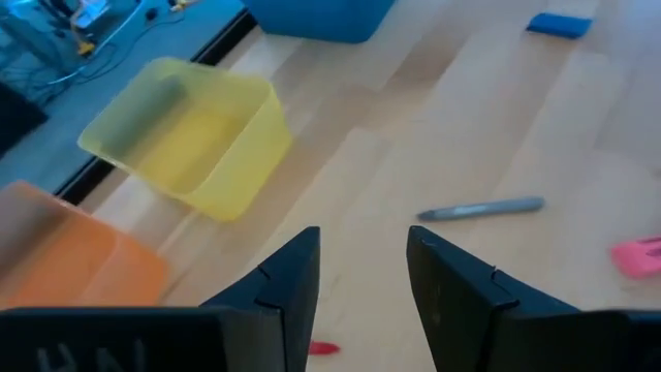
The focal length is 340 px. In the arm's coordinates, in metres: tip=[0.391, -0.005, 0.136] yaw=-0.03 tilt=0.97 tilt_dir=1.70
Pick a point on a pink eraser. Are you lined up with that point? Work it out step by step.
Pink eraser: pixel (636, 253)
Going straight down, the gripper lands at: (398, 337)
Offset right in the picture ≈ 0.155 m
Offset up in the picture ≈ 0.040 m
Picture right, in the arm's axes = (cos(yaw), sin(yaw)) = (cos(-0.03), sin(-0.03)) = (1.000, -0.030)
Picture up, in the arm's axes = (-sin(yaw), cos(yaw)) = (0.030, 1.000)
Move = offset right · picture right + offset up · picture up = 0.155 · (1.000, -0.030) + 0.040 · (0.030, 1.000) = (0.156, 0.035) m
Target = tip + move = (0.391, -0.005) + (0.156, 0.035) = (0.547, 0.030) m
Length of the move = √(0.156² + 0.035²) = 0.160 m
Lined up (within 0.02 m)? 0.160 ≥ 0.02, so no
